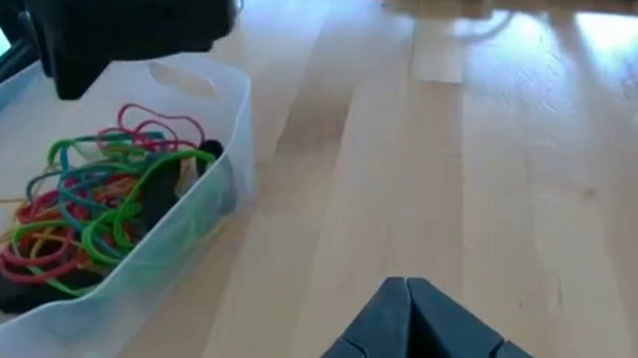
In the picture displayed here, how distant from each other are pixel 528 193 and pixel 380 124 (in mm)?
125

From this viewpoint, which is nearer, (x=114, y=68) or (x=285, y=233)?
(x=285, y=233)

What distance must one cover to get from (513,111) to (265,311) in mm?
262

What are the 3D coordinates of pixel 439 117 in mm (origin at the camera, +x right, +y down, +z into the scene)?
(99, -50, 388)

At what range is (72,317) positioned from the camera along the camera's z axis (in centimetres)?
21.3

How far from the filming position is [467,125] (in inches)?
14.94

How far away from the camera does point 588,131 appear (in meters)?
0.370

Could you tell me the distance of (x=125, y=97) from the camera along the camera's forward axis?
0.420 m

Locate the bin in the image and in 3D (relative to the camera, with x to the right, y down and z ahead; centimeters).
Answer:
[190, 229], at (-7.5, 3.0, 28.5)

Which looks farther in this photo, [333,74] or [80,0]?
[333,74]

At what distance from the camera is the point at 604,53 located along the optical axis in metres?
0.445

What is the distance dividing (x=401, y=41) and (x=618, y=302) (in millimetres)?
305

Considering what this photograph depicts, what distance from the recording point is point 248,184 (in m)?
0.335

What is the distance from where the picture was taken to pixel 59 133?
390 mm

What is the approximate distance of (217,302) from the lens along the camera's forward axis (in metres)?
0.277

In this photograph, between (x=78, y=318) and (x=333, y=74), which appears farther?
(x=333, y=74)

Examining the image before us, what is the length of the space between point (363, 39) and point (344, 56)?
0.037 m

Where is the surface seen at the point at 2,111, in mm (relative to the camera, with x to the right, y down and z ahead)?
(-258, -54, 409)
